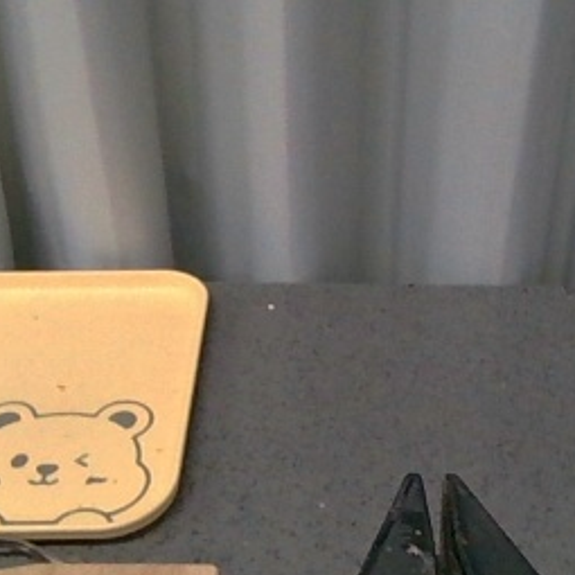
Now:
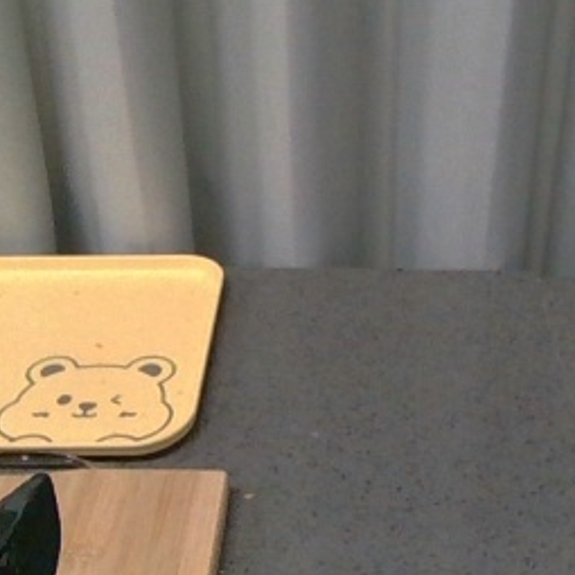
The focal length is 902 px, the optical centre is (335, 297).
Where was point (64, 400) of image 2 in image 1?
[19, 461]
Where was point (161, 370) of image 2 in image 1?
[136, 420]
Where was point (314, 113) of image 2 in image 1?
[313, 107]
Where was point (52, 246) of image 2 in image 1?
[8, 259]
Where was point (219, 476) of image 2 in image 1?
[209, 573]
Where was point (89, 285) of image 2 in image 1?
[51, 307]
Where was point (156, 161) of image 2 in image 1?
[128, 162]
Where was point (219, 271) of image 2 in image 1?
[203, 290]
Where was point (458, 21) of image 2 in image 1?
out of view
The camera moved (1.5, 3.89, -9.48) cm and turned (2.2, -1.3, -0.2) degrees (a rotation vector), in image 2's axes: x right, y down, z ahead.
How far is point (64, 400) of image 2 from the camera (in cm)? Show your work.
Same point in image 1: (19, 461)
Lens distortion: small
With the camera's turn undone = (19, 461) rotated by (-2.2, 1.3, 0.2) degrees = (39, 495)
Disparity in y = 495 − 400 = 95 px
Pixels from centre = 495 − 297 = 198 px
Depth = (focal length × move down − pixels from centre × move ahead) ÷ disparity = (902 × 3.89 − 198 × (-9.48)) ÷ 95 = (3508.78 − (-1877.04)) ÷ 95 = 5385.82 ÷ 95 = 56.7 cm
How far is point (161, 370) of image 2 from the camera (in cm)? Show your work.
Same point in image 1: (136, 420)
Lens distortion: small
With the camera's turn undone = (136, 420) rotated by (-2.2, 1.3, 0.2) degrees = (156, 454)
Disparity in y = 454 − 370 = 84 px
Pixels from centre = 454 − 297 = 157 px
Depth = (focal length × move down − pixels from centre × move ahead) ÷ disparity = (902 × 3.89 − 157 × (-9.48)) ÷ 84 = (3508.78 − (-1488.36)) ÷ 84 = 4997.14 ÷ 84 = 59.5 cm
